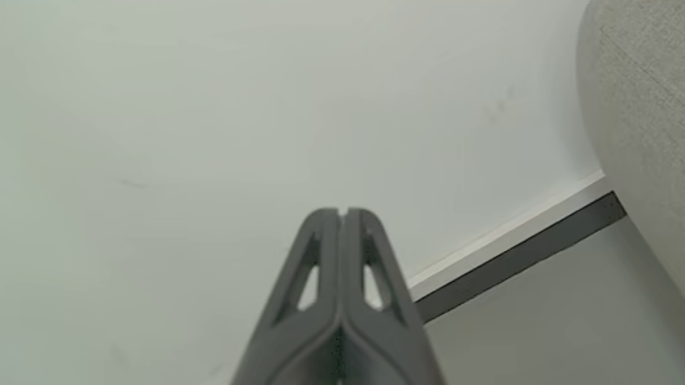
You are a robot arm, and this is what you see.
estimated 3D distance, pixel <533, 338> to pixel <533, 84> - 0.28m
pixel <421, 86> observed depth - 0.63m
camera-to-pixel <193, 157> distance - 0.66m
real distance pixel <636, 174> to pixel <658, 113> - 0.05m
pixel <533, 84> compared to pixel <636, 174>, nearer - pixel <636, 174>
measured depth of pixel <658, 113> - 0.34m
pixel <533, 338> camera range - 0.69m
